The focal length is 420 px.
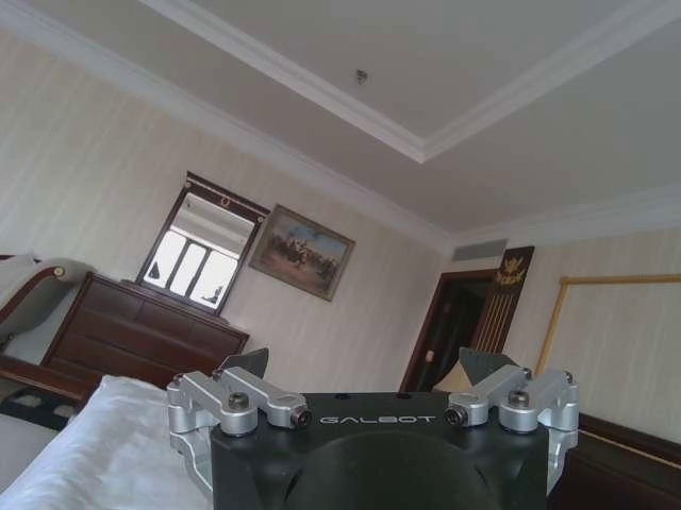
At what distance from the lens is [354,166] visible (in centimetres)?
354.6

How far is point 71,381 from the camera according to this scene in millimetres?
1488

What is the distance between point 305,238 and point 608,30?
2595mm

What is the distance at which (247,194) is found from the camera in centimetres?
360.8

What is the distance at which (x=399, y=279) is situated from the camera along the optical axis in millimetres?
4032

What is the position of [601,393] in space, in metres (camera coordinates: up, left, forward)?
(-0.685, -1.338, 2.153)

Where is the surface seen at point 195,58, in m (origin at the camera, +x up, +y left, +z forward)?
(1.398, 1.016, 2.874)

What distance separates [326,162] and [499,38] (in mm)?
1947

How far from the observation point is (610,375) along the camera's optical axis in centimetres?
215.6

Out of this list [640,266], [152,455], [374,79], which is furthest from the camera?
[374,79]

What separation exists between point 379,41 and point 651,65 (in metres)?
1.259

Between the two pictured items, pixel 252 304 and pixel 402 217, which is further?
pixel 402 217

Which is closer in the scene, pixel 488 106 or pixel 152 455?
pixel 152 455

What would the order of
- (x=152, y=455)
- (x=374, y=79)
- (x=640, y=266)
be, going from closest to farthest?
(x=152, y=455) → (x=640, y=266) → (x=374, y=79)

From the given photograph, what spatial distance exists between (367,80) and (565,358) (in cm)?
205.6

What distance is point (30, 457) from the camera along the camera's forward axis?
1135 mm

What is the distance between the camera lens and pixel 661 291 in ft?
6.935

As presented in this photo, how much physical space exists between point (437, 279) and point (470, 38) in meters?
2.516

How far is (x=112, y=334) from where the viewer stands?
2.769 meters

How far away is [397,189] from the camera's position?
366.7 centimetres

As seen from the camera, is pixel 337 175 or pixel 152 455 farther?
pixel 337 175

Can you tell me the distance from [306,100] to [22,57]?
2.195m

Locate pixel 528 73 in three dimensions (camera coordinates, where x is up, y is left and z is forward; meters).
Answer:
(0.938, -0.927, 2.082)
